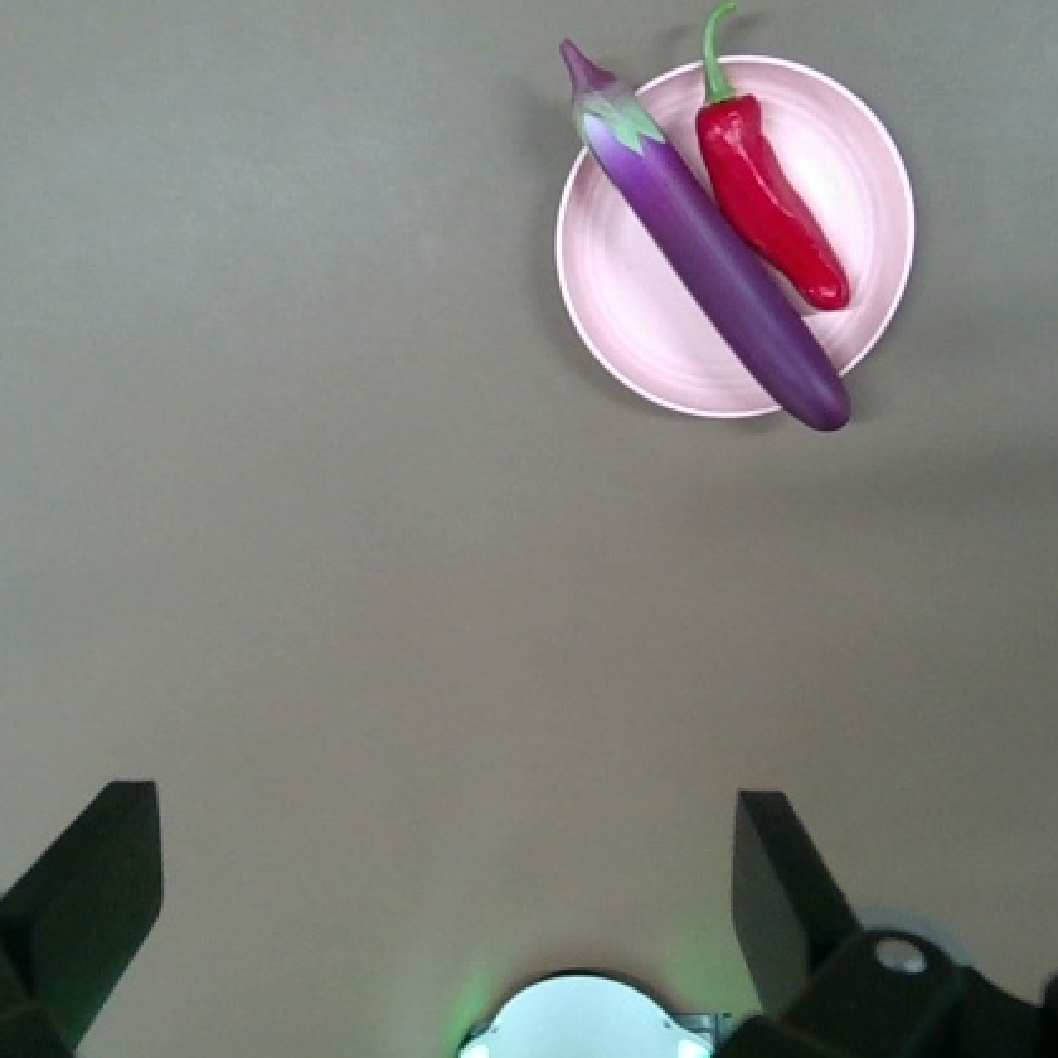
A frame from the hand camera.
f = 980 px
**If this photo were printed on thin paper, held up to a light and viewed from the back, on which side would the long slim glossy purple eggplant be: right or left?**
left

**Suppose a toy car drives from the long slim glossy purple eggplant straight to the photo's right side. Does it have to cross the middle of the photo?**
no

